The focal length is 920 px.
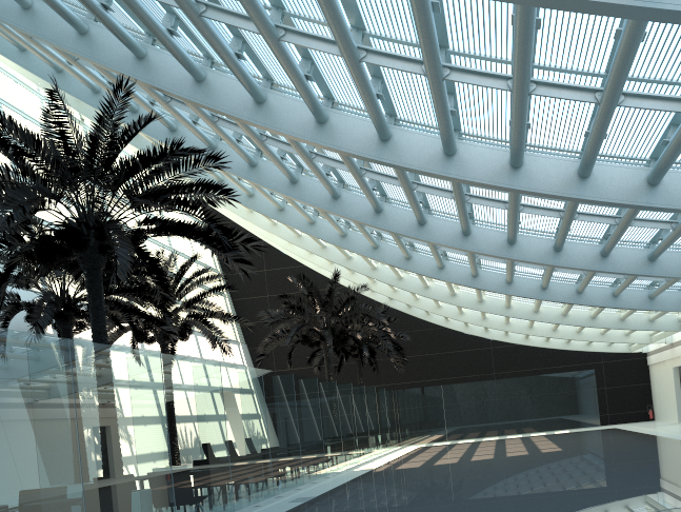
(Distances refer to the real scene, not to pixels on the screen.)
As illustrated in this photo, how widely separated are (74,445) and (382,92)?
601 cm

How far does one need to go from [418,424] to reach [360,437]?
38.9ft

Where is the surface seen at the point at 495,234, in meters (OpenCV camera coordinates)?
(3.20, -0.44, 19.10)

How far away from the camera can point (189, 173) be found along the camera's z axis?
14610 millimetres

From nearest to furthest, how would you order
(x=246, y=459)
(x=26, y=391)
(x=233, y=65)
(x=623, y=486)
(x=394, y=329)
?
(x=26, y=391) → (x=233, y=65) → (x=623, y=486) → (x=246, y=459) → (x=394, y=329)

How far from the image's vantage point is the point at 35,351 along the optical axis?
32.9 feet

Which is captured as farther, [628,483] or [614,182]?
[628,483]

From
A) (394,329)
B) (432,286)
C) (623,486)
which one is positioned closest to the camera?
(623,486)

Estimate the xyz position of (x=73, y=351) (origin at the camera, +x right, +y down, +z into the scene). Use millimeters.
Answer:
(-3089, 1120, 10882)

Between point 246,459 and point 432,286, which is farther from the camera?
point 432,286

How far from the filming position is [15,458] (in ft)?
30.3

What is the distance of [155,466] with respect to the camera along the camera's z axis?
12.7 m

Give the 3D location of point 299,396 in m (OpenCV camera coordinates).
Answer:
(-1.01, 3.40, 22.20)

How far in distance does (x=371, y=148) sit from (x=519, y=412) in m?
30.0

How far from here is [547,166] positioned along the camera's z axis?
1303 centimetres

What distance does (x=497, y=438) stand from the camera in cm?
4012

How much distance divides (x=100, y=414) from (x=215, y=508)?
430 centimetres

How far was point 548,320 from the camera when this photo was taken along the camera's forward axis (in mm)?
30509

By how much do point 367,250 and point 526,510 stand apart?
1455cm

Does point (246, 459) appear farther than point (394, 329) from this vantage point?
No

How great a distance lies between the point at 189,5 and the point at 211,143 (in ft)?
30.8

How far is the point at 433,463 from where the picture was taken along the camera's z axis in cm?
2578

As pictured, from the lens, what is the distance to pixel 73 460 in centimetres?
1041
